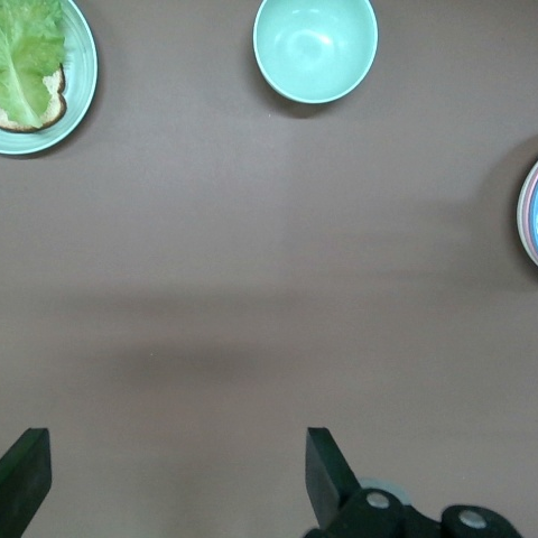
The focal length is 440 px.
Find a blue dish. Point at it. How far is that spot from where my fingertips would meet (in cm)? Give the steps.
Where the fingertips would meet: at (179, 438), depth ≈ 16.4 cm
Blue dish: at (316, 45), depth ≈ 50.4 cm
Forward = object depth − fingertip depth = 50.4 − 16.4 = 34.0 cm
Right of the fingertips ≈ 13.9 cm
Down from the fingertips ≈ -32.9 cm
Distance = √(forward² + right² + down²) = √(34.0² + 13.9² + (-32.9)²) = 49.3 cm
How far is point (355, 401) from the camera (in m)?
0.586
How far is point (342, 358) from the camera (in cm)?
57.6
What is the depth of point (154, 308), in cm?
55.7
